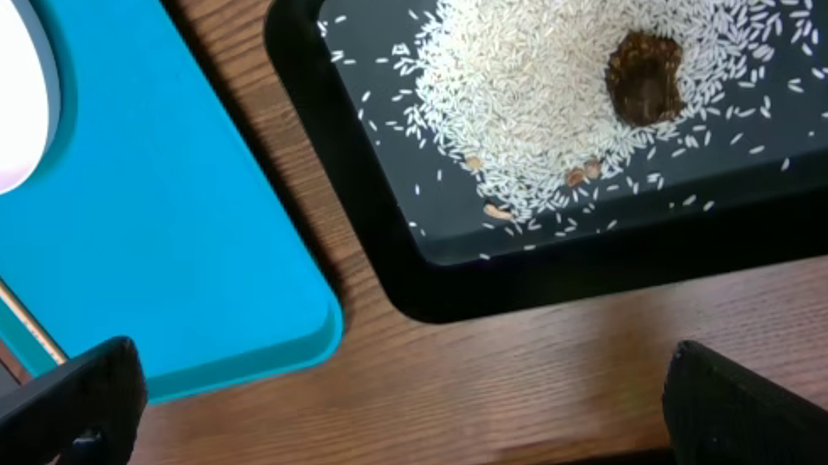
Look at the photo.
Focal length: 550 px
From the wrist camera, does the teal tray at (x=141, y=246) show up left or right of the gripper?
Answer:
left
depth from camera for the teal tray
Use centimetres. Just the number.
Answer:
37.9
